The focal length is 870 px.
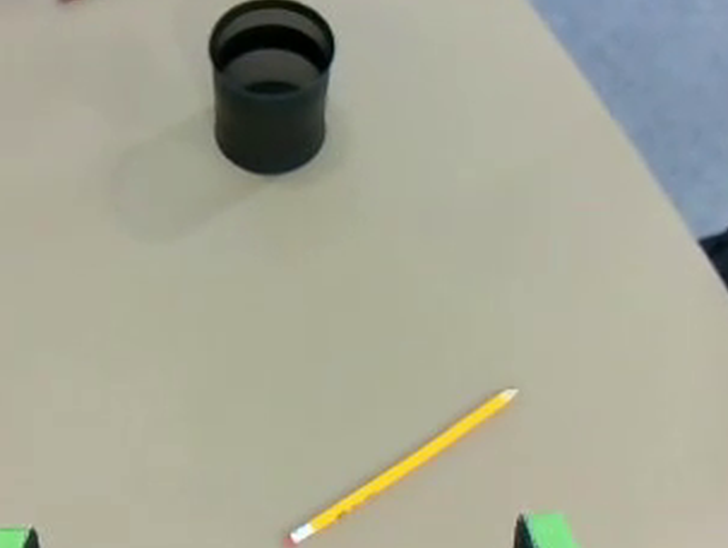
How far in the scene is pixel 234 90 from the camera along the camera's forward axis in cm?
54.3

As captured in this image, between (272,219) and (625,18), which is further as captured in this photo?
(625,18)

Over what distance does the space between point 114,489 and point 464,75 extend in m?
0.404

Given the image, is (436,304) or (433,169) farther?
(433,169)

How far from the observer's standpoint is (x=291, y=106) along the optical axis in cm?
55.2

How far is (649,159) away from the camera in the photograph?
1.808 m

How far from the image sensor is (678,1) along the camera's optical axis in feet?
6.608

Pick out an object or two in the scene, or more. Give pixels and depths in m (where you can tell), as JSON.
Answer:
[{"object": "holder", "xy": [270, 85]}, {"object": "yellow pen", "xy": [407, 467], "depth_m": 0.542}]

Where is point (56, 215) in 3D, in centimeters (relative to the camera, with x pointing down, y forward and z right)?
(-4.3, 59.4, -21.7)

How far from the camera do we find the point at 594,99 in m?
0.680

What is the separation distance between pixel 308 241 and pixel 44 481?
240 mm

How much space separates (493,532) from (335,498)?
10.3cm

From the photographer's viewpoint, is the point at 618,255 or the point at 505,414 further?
the point at 618,255

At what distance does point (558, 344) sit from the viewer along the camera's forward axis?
59.3 cm

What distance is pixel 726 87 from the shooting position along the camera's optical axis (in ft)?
6.293

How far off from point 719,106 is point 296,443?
65.85 inches

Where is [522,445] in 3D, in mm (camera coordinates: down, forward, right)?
(111, 562, 105)

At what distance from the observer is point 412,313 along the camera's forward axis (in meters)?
0.591
